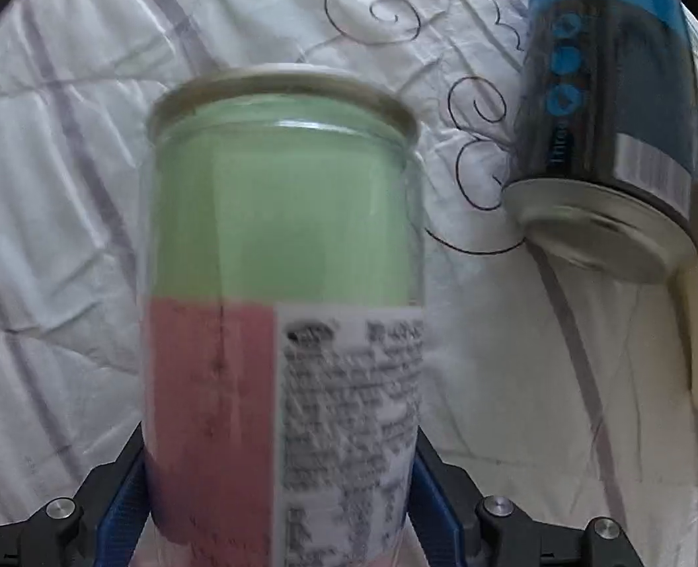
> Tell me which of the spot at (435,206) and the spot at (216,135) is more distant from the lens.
the spot at (435,206)
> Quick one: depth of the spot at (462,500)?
8.3 cm
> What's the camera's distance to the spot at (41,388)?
13.5 cm
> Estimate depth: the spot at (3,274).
13.3 cm
